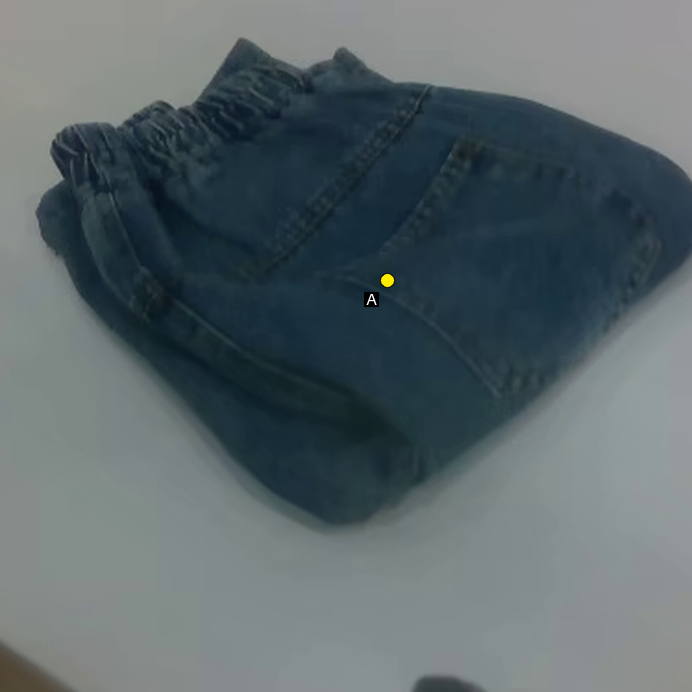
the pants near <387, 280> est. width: 22.0 centimetres
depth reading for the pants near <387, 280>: 49.8 centimetres
